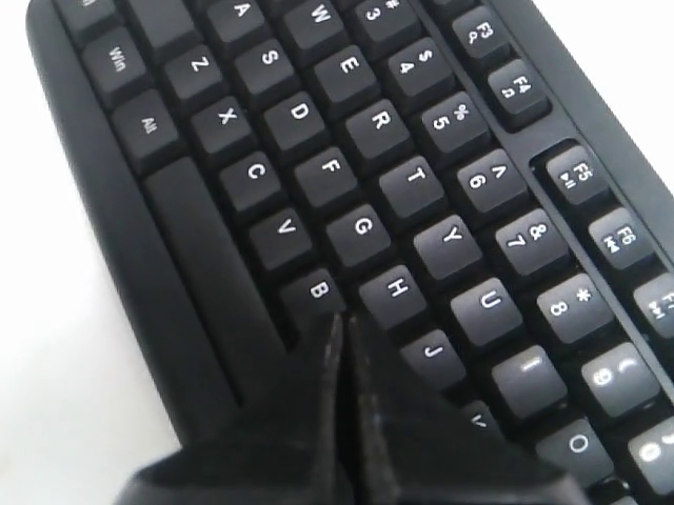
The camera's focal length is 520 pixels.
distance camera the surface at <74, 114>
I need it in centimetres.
16.1cm
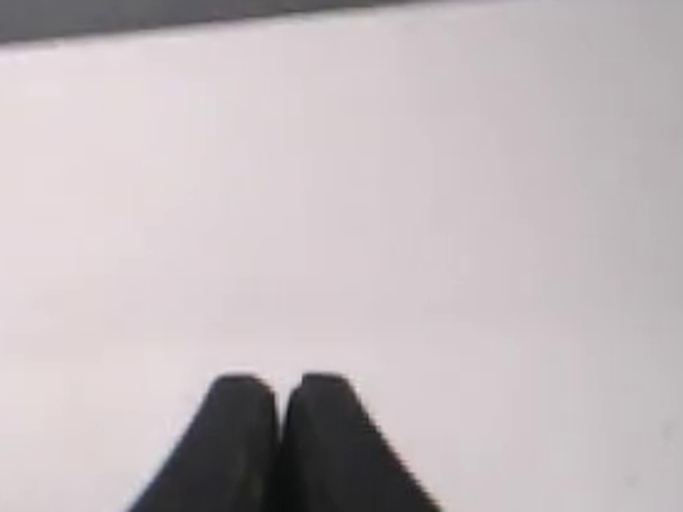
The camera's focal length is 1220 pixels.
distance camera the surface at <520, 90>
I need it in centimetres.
60.1cm
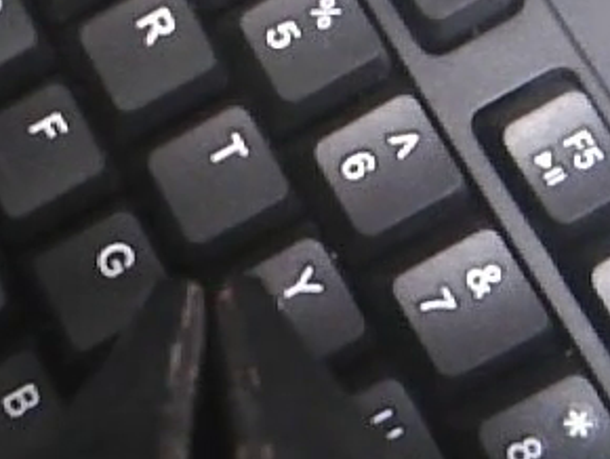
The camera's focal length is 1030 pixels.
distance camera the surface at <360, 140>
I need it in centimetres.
12.8cm
